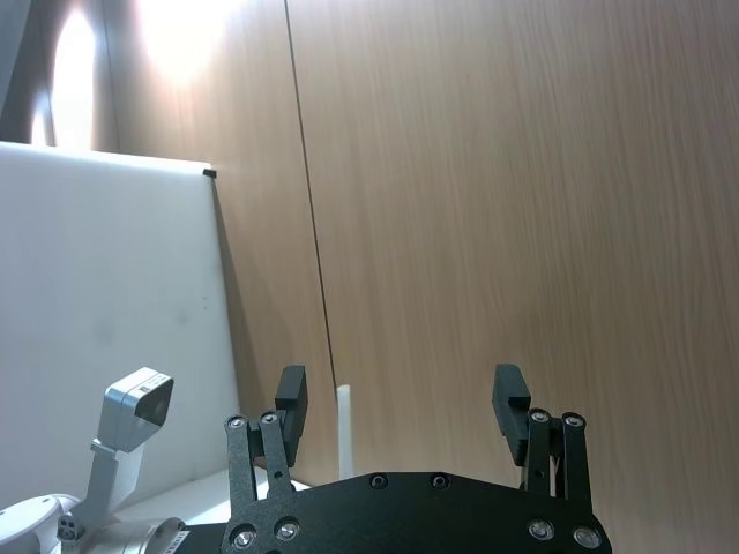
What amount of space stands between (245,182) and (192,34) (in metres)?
0.39

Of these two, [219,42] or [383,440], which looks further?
[219,42]

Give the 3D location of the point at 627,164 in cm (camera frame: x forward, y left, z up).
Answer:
(43.1, -24.5, 10.8)

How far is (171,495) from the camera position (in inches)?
33.38

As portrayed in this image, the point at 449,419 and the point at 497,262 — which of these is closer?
the point at 497,262

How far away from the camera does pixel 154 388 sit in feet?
0.97

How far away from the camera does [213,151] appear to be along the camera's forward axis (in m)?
0.98

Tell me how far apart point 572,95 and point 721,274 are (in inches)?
8.65

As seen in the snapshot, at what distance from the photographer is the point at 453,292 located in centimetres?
59.0

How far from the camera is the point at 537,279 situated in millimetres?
508

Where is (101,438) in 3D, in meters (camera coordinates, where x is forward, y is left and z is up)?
(0.293, 0.177, -0.105)

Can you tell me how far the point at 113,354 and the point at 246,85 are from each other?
1.821 feet

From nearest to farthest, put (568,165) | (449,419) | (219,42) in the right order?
(568,165), (449,419), (219,42)

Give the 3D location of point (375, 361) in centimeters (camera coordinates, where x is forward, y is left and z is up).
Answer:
(70.6, -0.6, -13.2)

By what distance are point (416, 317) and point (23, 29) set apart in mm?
2304

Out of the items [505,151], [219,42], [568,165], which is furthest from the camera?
[219,42]

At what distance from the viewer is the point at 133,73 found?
1.25 metres

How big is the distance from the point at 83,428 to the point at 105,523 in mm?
526

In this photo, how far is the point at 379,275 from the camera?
68.1 cm

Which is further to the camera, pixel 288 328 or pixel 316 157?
pixel 288 328

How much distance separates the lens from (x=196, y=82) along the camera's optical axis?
1.00 meters

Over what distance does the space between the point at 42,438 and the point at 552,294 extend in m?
0.79

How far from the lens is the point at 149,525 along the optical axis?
1.060 feet
